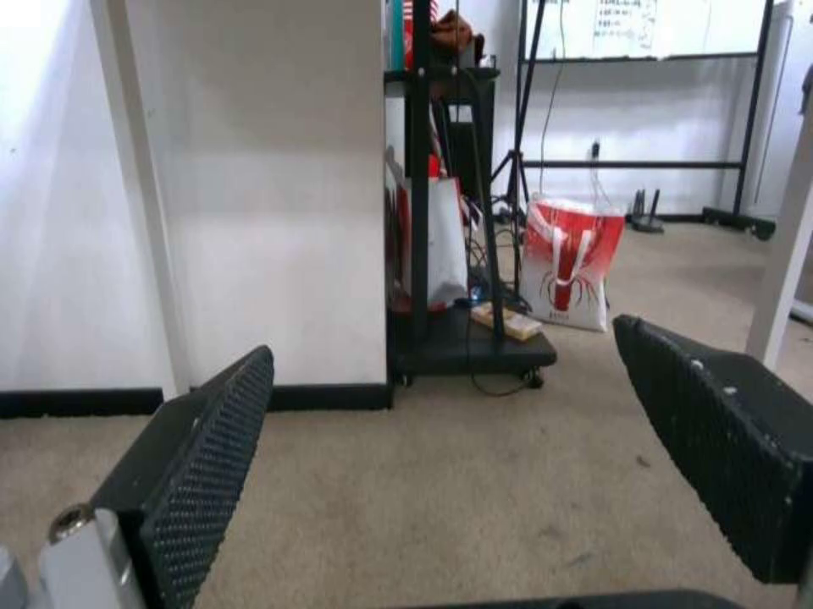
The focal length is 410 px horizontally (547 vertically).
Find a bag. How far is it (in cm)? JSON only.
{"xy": [572, 238], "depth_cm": 127.0}
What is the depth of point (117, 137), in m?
0.68
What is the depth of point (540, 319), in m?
1.37
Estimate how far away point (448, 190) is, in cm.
107.9
